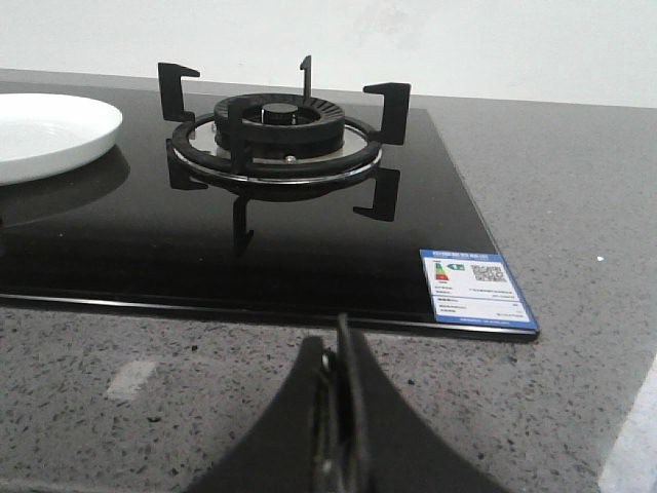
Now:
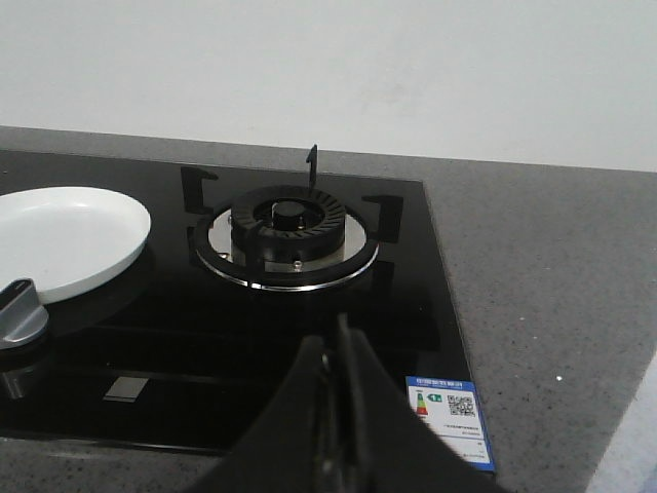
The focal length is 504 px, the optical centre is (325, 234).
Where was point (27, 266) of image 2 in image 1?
out of view
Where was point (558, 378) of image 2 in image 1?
[599, 258]
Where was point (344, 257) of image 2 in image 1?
[343, 154]
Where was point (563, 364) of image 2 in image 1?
[602, 247]
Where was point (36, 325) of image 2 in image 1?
out of view
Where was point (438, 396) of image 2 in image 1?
[460, 266]
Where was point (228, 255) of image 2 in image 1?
[211, 152]
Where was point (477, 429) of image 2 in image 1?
[511, 293]
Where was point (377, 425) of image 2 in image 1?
on the gripper
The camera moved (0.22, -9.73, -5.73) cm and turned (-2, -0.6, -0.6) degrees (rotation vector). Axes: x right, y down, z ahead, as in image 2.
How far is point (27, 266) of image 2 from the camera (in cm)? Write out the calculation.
In image 1: out of view, so can't triangulate
Depth by eye: about 42.1 cm
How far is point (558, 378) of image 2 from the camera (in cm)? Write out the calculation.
In image 1: (599, 258)
Lens distortion: small
Without the rotation = (599, 258) rotated by (2, 0.6, 0.6) degrees = (605, 243)
Shift in y = 243 - 378 = -135 px
Pixels from centre = 243 - 234 = 9 px
Depth = (focal length * move down - pixels from centre * move ahead) / shift = (504 * (-9.73) - 9 * (-5.73)) / (-135) = (-4903.92 - (-51.57)) / (-135) = -4852.35 / (-135) = 35.9 cm
